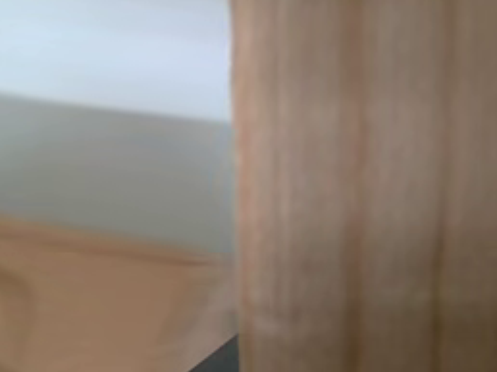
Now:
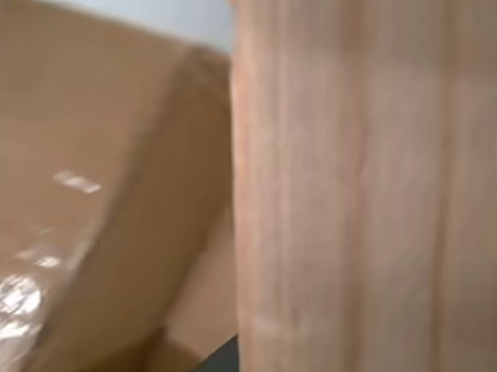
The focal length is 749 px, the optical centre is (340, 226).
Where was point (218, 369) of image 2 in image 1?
on the gripper
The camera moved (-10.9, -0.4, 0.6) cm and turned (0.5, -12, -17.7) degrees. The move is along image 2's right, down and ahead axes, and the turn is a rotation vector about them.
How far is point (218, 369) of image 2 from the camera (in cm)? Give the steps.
Match in image 1: it moves with the camera, so can't triangulate
Estimated depth ≈ 9.0 cm
